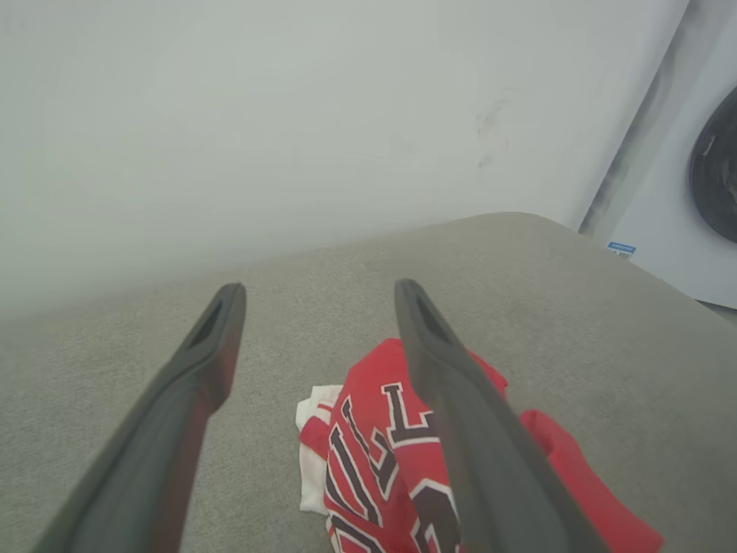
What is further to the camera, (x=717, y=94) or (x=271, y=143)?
(x=717, y=94)

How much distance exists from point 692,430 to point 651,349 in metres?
0.095

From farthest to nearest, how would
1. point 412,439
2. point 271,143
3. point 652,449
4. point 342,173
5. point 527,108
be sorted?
point 527,108 → point 342,173 → point 271,143 → point 652,449 → point 412,439

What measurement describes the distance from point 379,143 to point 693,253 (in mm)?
936

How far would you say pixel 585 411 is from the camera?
1.085ft

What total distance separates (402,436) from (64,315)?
37.2 cm

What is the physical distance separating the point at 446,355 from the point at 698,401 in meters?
0.416

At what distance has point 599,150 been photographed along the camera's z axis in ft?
3.295

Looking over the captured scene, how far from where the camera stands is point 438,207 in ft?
2.671

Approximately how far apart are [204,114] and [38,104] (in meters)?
0.184

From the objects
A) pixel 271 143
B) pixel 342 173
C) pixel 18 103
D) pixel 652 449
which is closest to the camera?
pixel 652 449

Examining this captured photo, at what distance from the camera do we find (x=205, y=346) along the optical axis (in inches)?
3.04

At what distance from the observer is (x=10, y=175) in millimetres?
400

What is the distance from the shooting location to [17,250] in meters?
0.446

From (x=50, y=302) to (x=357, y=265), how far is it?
452 millimetres

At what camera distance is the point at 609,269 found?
0.538m

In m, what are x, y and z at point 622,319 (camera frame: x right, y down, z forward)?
(0.289, 0.048, 0.445)

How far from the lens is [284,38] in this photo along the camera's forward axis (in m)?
0.477

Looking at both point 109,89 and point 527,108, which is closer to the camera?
point 109,89

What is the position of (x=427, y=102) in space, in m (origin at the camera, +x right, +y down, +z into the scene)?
(0.103, -0.303, 0.651)

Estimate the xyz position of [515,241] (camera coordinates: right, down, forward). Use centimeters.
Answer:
(21.5, -5.2, 56.8)

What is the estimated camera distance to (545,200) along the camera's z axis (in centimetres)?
100.7

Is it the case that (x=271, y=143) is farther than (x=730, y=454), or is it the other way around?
(x=271, y=143)
